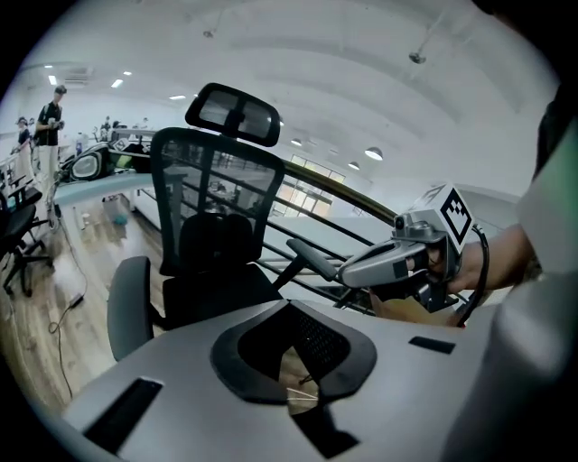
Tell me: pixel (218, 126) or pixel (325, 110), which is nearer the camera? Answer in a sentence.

In the depth comparison of pixel (218, 126) and pixel (325, 110), the closer one is pixel (218, 126).

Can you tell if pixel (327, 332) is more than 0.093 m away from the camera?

no

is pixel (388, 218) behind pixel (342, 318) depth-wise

yes

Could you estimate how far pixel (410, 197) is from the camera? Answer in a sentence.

In this image, the depth of pixel (410, 197) is roughly 2.814 m.

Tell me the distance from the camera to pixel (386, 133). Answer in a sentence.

The picture puts pixel (386, 133) at a depth of 2.976 m.

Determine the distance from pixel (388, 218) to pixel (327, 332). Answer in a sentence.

Pixel (388, 218) and pixel (327, 332) are 0.818 m apart.

